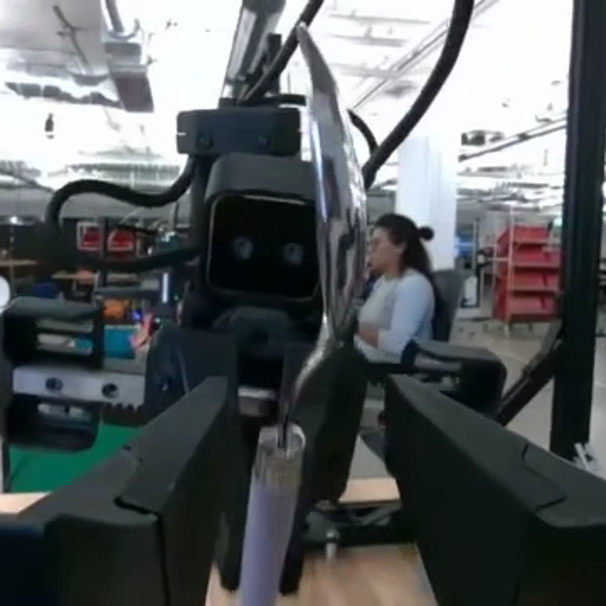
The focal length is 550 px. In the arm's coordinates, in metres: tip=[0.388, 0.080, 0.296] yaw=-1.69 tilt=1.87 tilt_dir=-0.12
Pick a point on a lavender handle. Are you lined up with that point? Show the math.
Lavender handle: at (276, 470)
Spot straight below the gripper: (313, 402)
Offset right in the picture ≈ -0.007 m
Offset up in the picture ≈ 0.024 m (measured parallel to the ground, though from here the point appears below the landing spot)
Picture right, in the arm's axes = (cos(yaw), sin(yaw)) = (cos(-1.69), sin(-1.69)) = (-0.119, -0.993)
Picture up, in the arm's axes = (-sin(yaw), cos(yaw)) = (0.993, -0.119)
Move = offset right × picture right + offset up × picture up = -0.007 × (-0.119, -0.993) + 0.024 × (0.993, -0.119) = (0.025, 0.004) m
New position = tip + move = (0.388, 0.080) + (0.025, 0.004) = (0.413, 0.084) m
Distance to move = √(0.025² + 0.004²) = 0.025 m
Lined up (within 0.02 m)? 0.025 ≥ 0.02, so no
